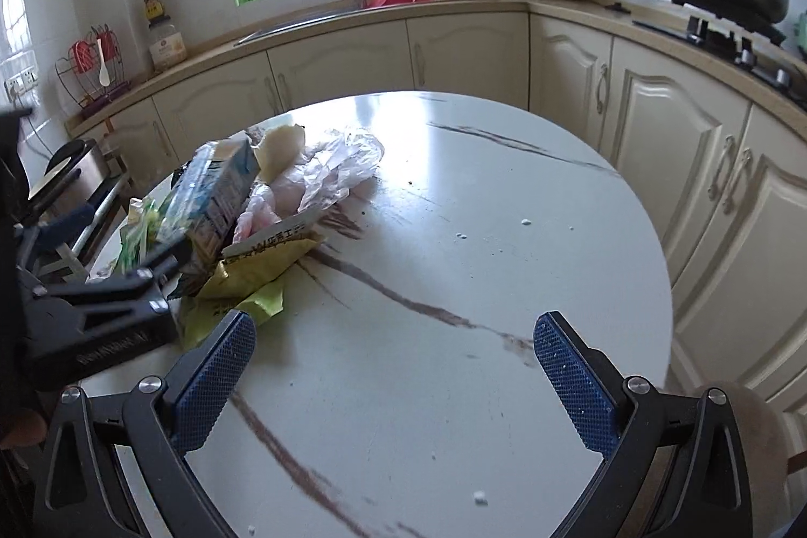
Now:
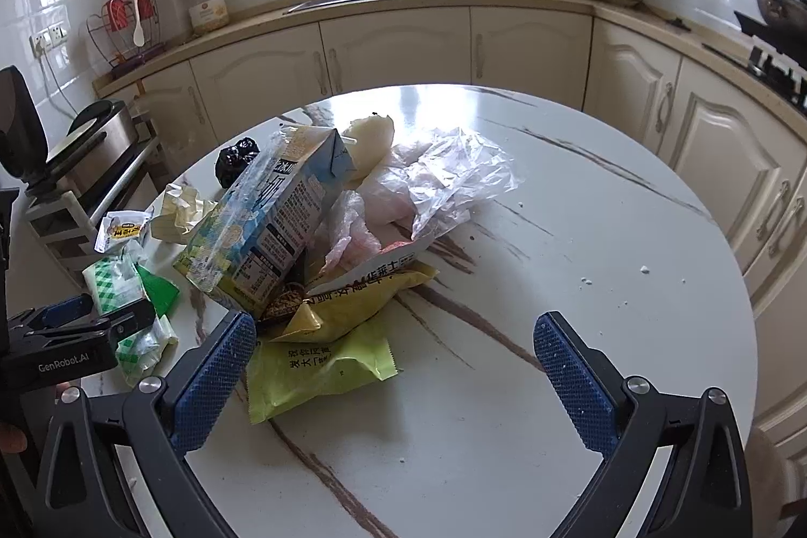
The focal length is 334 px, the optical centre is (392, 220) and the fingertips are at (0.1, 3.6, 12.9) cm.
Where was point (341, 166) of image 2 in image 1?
[252, 163]
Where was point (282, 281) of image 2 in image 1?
[212, 257]
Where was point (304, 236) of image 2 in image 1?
[229, 220]
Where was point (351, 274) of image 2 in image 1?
[253, 240]
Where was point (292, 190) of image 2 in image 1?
[219, 183]
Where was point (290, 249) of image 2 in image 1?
[218, 231]
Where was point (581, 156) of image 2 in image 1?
[479, 137]
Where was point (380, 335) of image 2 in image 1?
[279, 288]
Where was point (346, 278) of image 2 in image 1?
[249, 244]
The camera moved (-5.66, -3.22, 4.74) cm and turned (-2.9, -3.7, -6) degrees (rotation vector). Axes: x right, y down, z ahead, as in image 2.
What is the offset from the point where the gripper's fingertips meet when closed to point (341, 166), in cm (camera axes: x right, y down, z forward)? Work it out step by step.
In image 1: (252, 163)
Lens distortion: too large to triangulate
Estimated depth ≈ 18.8 cm
Right of the camera = (x - centre x) · depth / focal length = (341 - 392) · 18.8 / 334 = -2.9 cm
Down from the camera = (y - centre y) · depth / focal length = (166 - 220) · 18.8 / 334 = -3.0 cm
Offset = (right, down, depth) - fingertips = (-2.9, -3.0, 18.8) - (0.1, 3.6, 12.9) = (-3.0, -6.6, 5.9) cm
Would the fingertips close on that exact spot? no
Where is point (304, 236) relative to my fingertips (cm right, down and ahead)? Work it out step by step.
In image 1: (229, 220)
Lens distortion: too large to triangulate
Estimated depth ≈ 17.7 cm
Right of the camera = (x - centre x) · depth / focal length = (304 - 392) · 17.7 / 334 = -4.7 cm
Down from the camera = (y - centre y) · depth / focal length = (236 - 220) · 17.7 / 334 = 0.8 cm
Offset = (right, down, depth) - fingertips = (-4.7, 0.8, 17.7) - (0.1, 3.6, 12.9) = (-4.8, -2.8, 4.8) cm
Would the fingertips close on that exact spot? no
